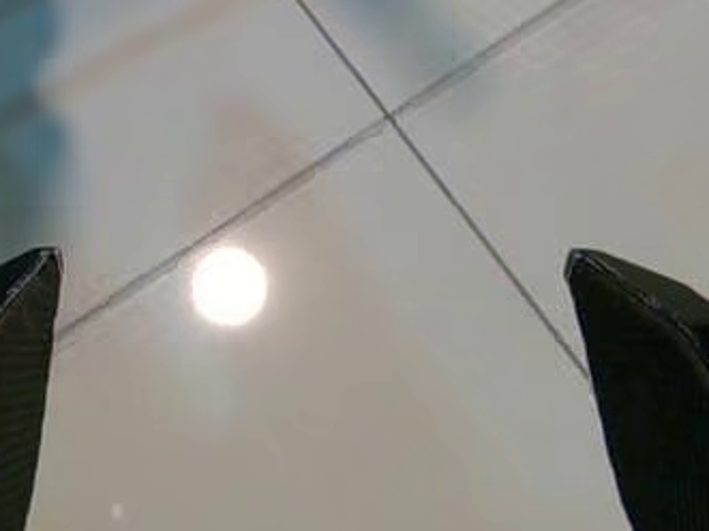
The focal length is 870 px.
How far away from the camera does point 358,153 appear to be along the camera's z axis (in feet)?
2.594

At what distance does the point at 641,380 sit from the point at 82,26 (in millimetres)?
767

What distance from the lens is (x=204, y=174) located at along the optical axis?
0.747 m

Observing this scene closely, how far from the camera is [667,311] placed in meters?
0.095

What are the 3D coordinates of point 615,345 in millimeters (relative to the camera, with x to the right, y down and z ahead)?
(30, 9, 106)

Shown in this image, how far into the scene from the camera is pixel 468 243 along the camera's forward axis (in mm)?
783

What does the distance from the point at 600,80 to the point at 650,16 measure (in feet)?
0.302

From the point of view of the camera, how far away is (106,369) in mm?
710

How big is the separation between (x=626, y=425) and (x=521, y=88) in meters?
0.750

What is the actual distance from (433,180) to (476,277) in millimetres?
93

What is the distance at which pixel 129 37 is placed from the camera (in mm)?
775

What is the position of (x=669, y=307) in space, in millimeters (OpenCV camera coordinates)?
(32, 4, 96)

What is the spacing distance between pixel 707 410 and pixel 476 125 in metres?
0.738

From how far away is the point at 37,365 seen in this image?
97mm

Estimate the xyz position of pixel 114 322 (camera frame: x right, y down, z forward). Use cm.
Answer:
(-20.0, 4.8, 71.6)

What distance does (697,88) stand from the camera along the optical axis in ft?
2.796

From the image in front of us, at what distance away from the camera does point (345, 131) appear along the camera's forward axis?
0.788m
